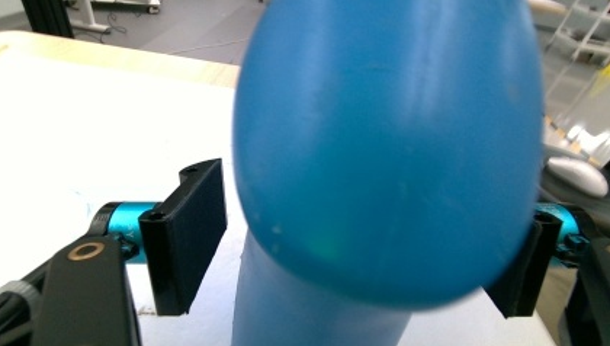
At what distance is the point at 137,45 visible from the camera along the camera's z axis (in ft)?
6.71

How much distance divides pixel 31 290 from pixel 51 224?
175 mm

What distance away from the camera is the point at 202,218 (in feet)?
0.30

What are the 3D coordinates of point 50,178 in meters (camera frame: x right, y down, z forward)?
(-0.186, 0.004, 0.228)

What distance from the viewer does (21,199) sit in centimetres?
21.0

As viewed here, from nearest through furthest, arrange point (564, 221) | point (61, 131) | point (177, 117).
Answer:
point (564, 221), point (61, 131), point (177, 117)

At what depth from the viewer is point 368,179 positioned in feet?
0.17

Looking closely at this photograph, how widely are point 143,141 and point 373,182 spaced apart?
27.7 centimetres

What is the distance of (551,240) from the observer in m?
0.08

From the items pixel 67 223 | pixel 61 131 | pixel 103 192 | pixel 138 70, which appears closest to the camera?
pixel 67 223

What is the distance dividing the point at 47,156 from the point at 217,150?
0.13 meters

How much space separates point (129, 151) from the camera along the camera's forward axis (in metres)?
0.27

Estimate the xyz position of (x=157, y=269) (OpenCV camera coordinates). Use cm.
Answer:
(-3.5, 2.3, 7.5)

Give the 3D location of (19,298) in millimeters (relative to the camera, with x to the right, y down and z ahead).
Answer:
(-54, 24, 59)

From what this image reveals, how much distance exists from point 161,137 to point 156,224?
242 millimetres

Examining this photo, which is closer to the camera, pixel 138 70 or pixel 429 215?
pixel 429 215

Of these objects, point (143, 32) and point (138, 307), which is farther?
point (143, 32)

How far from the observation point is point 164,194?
9.28 inches

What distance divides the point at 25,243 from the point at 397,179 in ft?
0.75

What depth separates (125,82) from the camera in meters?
0.36

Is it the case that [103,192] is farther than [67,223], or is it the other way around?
[103,192]

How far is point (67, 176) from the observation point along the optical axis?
9.13 inches

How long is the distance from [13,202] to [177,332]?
5.83 inches
